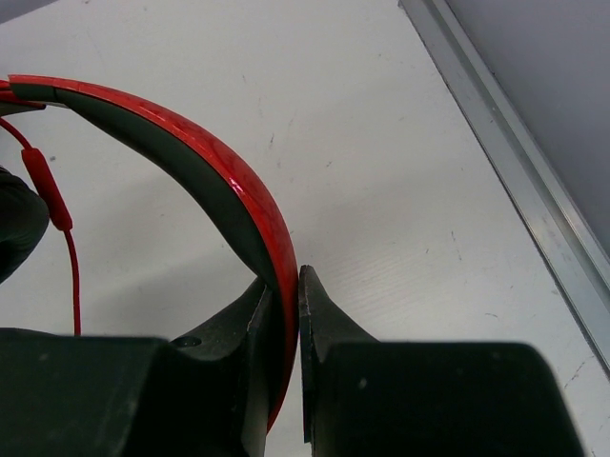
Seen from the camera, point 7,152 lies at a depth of 16 inches.
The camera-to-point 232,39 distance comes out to 15 inches.
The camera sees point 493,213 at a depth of 12 inches.
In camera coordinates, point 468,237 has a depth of 12 inches.
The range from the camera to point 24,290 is 14 inches.
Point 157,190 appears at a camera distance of 14 inches.
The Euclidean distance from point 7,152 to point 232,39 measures 11 inches.
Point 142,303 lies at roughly 13 inches from the camera.
